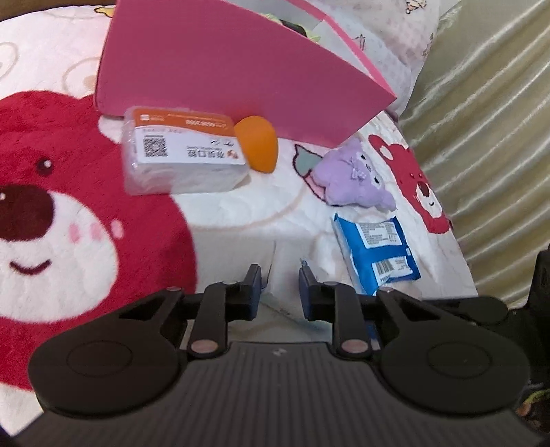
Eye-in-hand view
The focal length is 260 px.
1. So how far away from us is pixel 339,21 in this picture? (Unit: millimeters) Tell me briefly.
Pixel 339,21 is at a depth of 346 millimeters.
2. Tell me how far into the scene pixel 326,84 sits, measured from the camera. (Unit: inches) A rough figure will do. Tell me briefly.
Pixel 326,84 lies at roughly 8 inches from the camera.
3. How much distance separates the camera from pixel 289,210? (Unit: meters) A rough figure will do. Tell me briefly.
Seen from the camera, pixel 289,210 lies at a depth of 0.22 meters.
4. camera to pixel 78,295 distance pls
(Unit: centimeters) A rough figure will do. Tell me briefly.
In camera coordinates, pixel 78,295 has a depth of 10 centimeters.
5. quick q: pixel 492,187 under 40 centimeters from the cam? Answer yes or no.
No.
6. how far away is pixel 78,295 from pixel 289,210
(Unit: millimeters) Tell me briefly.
The estimated distance from pixel 78,295 to pixel 289,210 is 174 millimeters.
